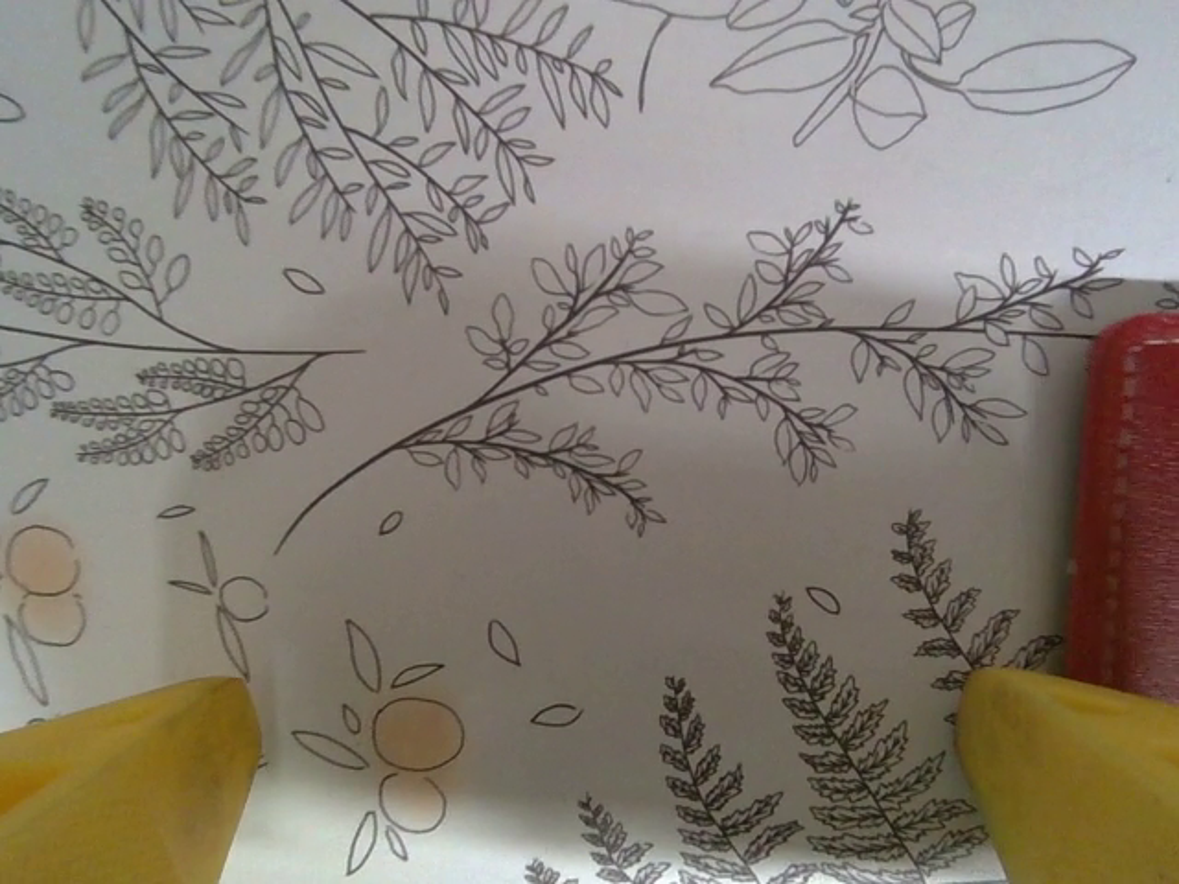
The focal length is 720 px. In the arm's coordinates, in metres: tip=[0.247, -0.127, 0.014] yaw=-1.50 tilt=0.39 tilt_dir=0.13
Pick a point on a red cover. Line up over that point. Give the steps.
Red cover: at (1124, 617)
Going straight down, the gripper lands at: (610, 696)
Gap right in the image: about 0.062 m
Gap up in the image: about 0.012 m
Image right, in the arm's axes = (cos(yaw), sin(yaw)) = (cos(-1.50), sin(-1.50)) = (0.071, -0.997)
Image up, in the arm's axes = (-sin(yaw), cos(yaw)) = (0.997, 0.071)
Move = gap right * image right + gap up * image up = 0.062 * (0.071, -0.997) + 0.012 * (0.997, 0.071) = (0.016, -0.061) m
New position = tip + move = (0.247, -0.127) + (0.016, -0.061) = (0.263, -0.188) m
Distance to move = sqrt(0.016^2 + (-0.061)^2) = 0.063 m
Already lined up (within 0.02 m)? 0.063 >= 0.02, so no
